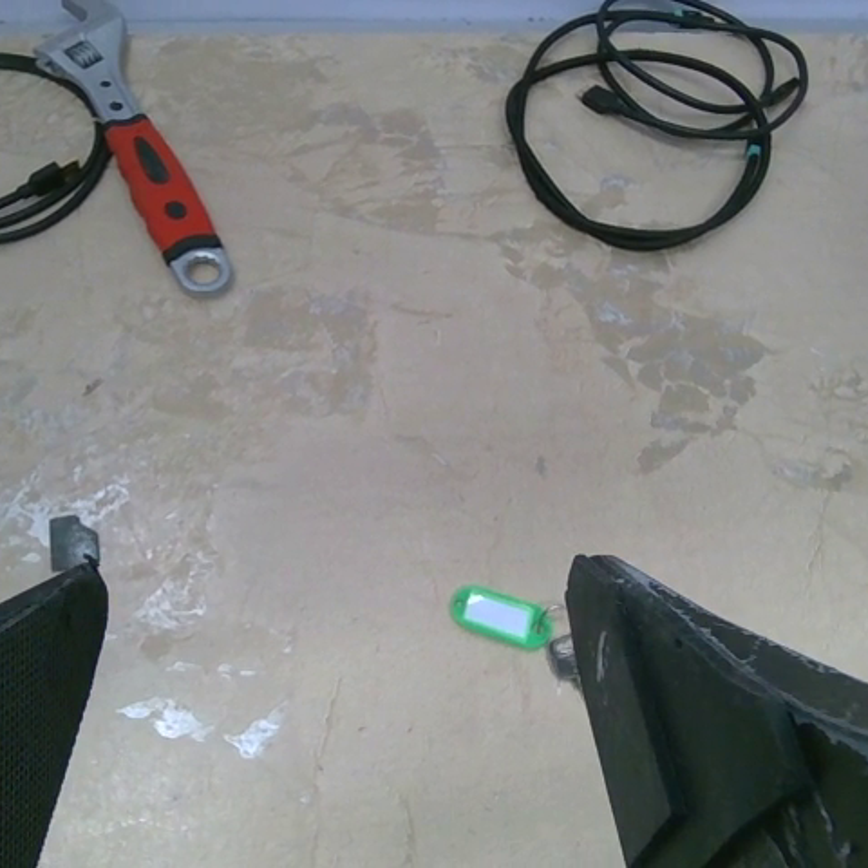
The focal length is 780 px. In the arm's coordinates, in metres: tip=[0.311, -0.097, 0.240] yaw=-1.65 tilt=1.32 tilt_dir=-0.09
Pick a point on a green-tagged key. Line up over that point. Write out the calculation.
Green-tagged key: at (498, 615)
Spot straight below the gripper: (339, 724)
Error right in the image ≈ 0.073 m
Error up in the image ≈ 0.049 m
Image right, in the arm's axes = (cos(yaw), sin(yaw)) = (cos(-1.65), sin(-1.65)) = (-0.079, -0.997)
Image up, in the arm's axes = (-sin(yaw), cos(yaw)) = (0.997, -0.079)
Move = error right · image right + error up · image up = 0.073 · (-0.079, -0.997) + 0.049 · (0.997, -0.079) = (0.043, -0.077) m
Target = tip + move = (0.311, -0.097) + (0.043, -0.077) = (0.354, -0.174) m
Distance to move = √(0.043² + (-0.077)²) = 0.088 m
Lined up already (within 0.02 m)? 0.088 ≥ 0.02, so no
